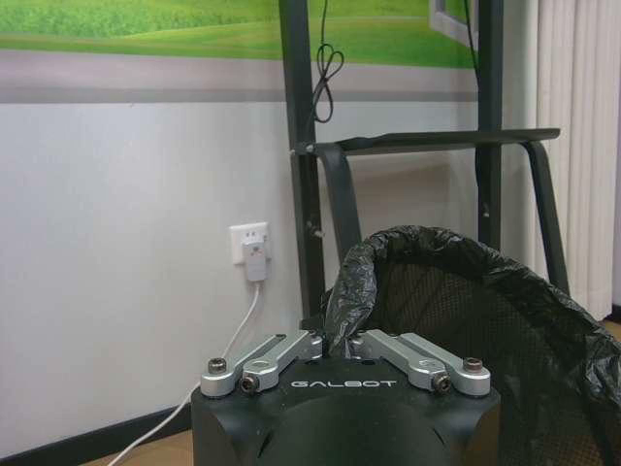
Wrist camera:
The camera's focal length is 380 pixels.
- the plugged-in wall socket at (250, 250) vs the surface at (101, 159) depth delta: 0.108 m
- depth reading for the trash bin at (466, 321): 0.291 m
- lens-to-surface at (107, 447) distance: 0.768 m
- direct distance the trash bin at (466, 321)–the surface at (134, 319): 0.683 m
